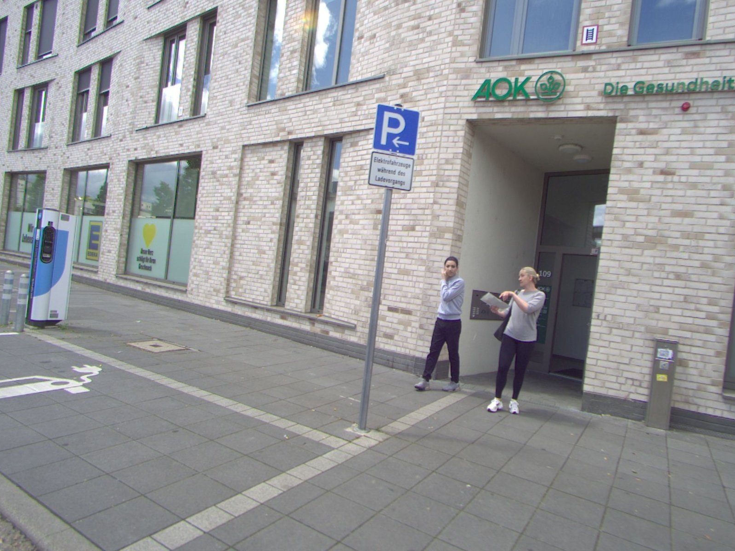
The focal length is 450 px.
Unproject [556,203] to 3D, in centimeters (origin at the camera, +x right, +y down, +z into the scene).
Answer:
(404, -149, 949)

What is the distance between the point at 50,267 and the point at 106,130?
944cm

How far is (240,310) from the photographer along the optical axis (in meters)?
9.76

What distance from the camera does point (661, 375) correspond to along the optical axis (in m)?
5.22

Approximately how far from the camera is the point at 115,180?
46.5ft

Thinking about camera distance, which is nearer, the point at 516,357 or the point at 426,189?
the point at 516,357

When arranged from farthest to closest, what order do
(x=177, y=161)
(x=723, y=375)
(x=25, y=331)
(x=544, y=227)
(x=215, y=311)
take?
(x=177, y=161)
(x=215, y=311)
(x=544, y=227)
(x=25, y=331)
(x=723, y=375)

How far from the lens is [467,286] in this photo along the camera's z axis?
5.86 meters

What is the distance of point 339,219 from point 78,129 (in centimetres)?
1400

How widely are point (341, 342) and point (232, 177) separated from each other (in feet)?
15.7

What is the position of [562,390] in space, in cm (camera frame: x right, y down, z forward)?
(313, 178, 704)

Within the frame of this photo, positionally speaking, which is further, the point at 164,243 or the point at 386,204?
the point at 164,243

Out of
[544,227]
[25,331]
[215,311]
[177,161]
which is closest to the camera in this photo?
[25,331]

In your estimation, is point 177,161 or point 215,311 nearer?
point 215,311

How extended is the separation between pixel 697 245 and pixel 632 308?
40.2 inches

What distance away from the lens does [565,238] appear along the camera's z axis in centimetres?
1127

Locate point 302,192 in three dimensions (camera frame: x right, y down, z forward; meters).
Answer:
(-1.23, -1.53, 8.86)

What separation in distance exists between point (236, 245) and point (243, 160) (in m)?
1.79

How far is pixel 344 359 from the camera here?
7.45 m

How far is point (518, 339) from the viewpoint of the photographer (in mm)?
5200

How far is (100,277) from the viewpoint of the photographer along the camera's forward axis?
14.4 m

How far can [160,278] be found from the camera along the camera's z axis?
1249 cm

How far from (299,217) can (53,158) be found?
14.0 meters
